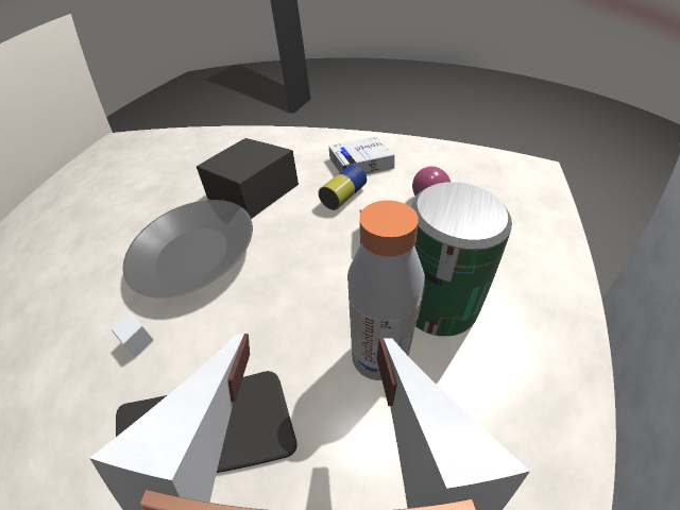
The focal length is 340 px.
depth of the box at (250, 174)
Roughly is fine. Depth: 0.38 m.
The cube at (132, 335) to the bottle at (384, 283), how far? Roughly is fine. The distance is about 0.23 m.
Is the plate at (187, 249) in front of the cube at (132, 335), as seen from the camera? No
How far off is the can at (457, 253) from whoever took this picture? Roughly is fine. Approximately 0.21 m.
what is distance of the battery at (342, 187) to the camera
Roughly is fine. I'd estimate 0.40 m.
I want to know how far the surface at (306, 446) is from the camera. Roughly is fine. Estimated at 0.22 m.
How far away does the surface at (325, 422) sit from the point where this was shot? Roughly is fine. I'd estimate 0.23 m.
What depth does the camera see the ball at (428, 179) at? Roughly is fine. Roughly 0.37 m.
